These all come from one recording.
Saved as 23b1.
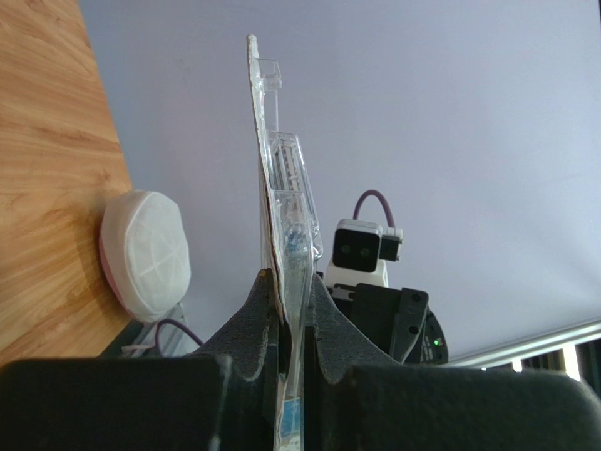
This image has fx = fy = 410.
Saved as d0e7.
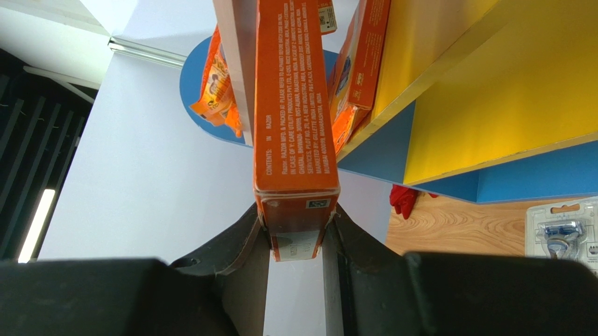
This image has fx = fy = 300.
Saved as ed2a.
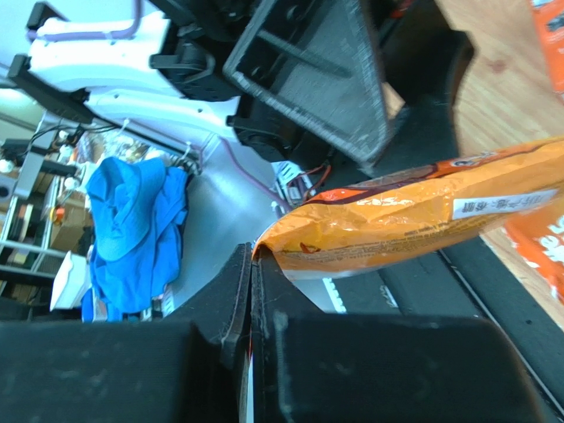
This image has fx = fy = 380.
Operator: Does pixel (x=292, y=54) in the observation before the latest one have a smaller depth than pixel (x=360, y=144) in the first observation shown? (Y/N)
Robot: Y
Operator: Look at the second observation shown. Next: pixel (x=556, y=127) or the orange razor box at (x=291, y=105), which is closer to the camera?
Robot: orange razor box at (x=291, y=105)
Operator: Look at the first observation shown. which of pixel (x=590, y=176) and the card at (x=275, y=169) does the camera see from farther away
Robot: pixel (x=590, y=176)
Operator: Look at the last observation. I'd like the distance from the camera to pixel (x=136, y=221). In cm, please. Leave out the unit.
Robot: 72.5
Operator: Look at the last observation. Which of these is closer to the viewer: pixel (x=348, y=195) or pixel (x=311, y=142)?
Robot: pixel (x=348, y=195)
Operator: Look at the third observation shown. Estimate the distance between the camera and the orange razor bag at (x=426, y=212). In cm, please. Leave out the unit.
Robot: 12.4
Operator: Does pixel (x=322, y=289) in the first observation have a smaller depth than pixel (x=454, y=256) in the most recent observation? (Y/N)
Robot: Y
